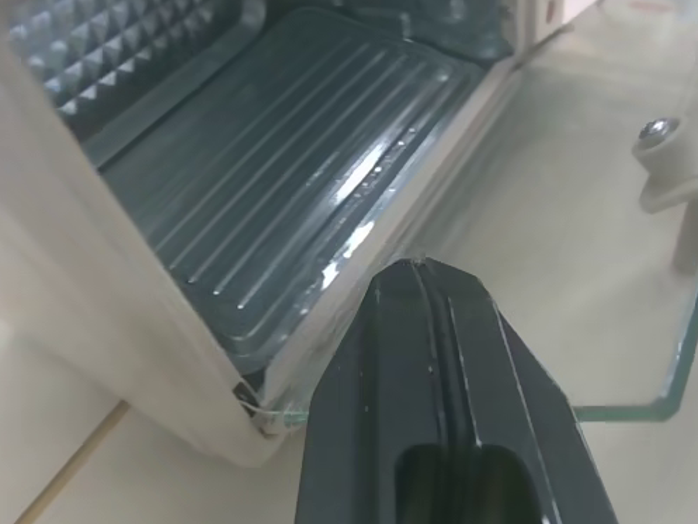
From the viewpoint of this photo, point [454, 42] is 298mm away.
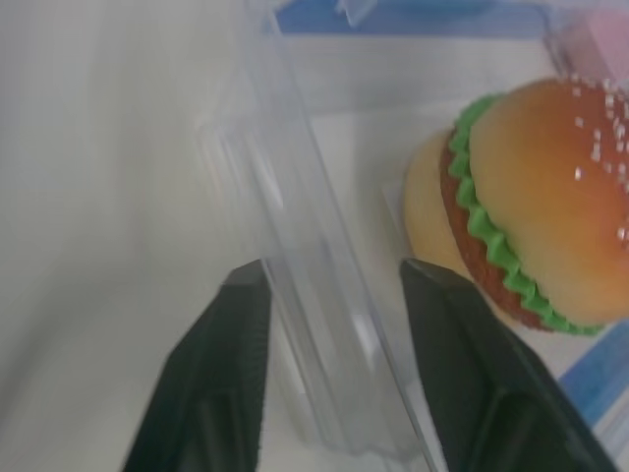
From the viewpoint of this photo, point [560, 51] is 279mm away.
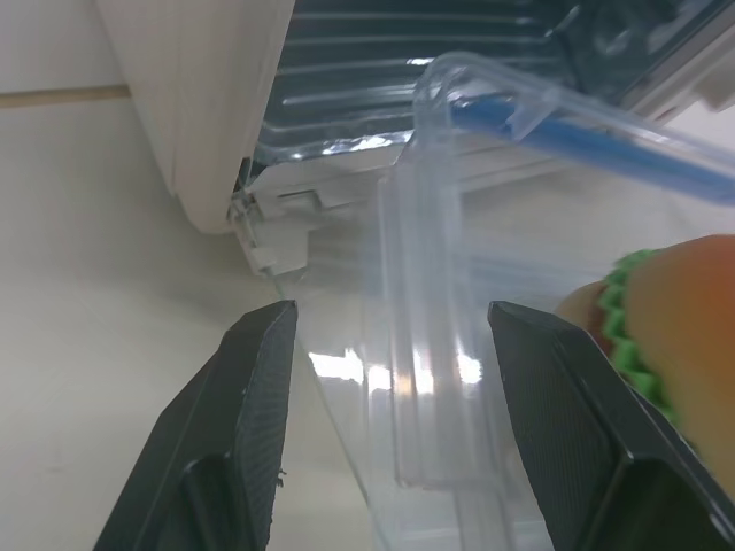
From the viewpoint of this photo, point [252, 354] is 72mm away.
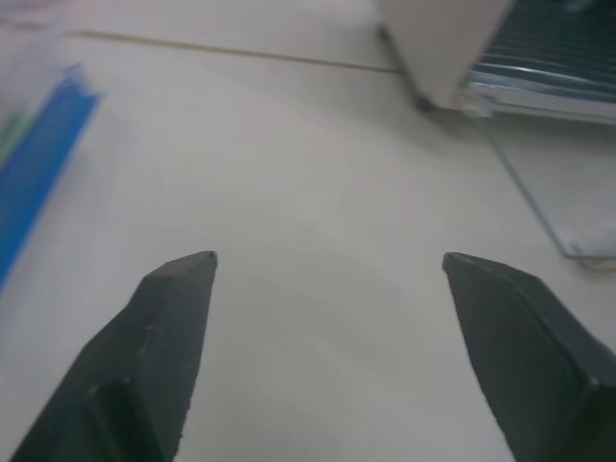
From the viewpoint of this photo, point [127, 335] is 62mm away.
